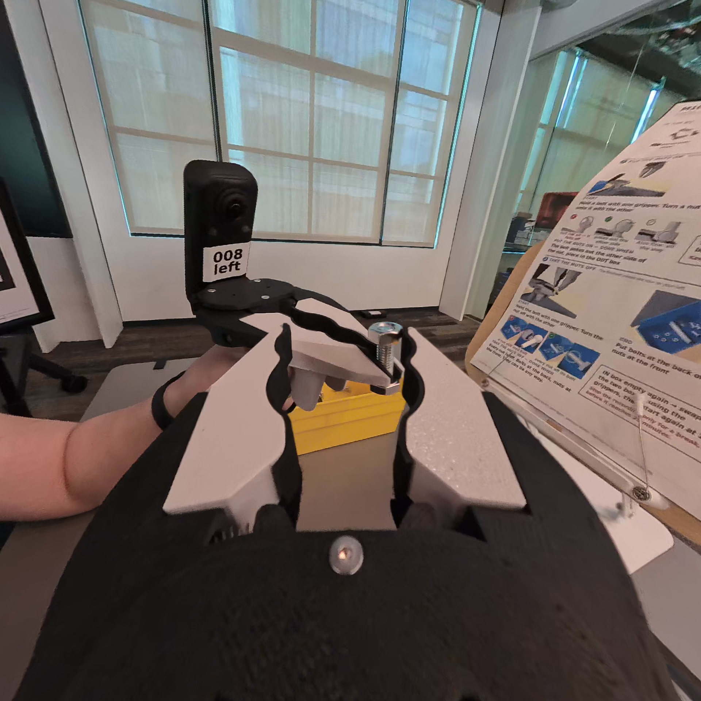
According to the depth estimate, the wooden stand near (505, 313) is 438 mm from the camera.
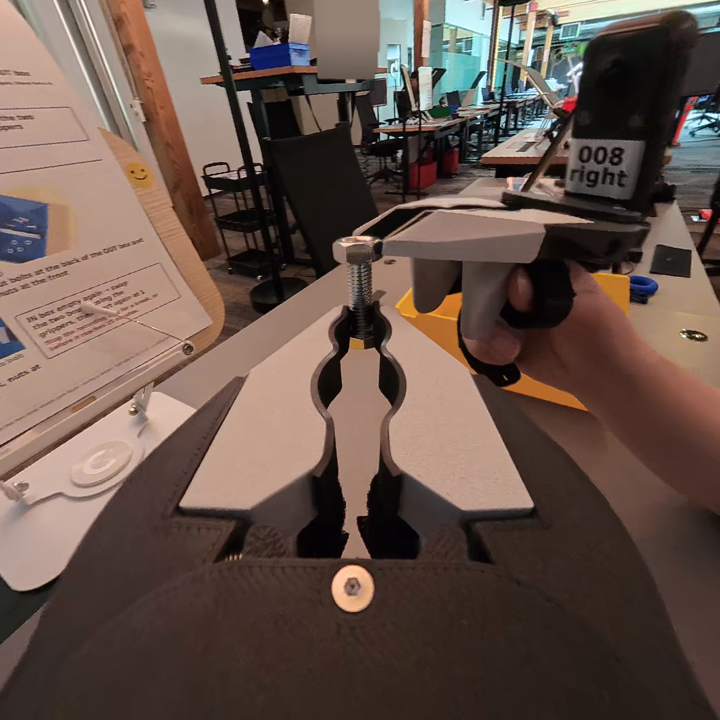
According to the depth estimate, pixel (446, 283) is 201 mm from the camera.
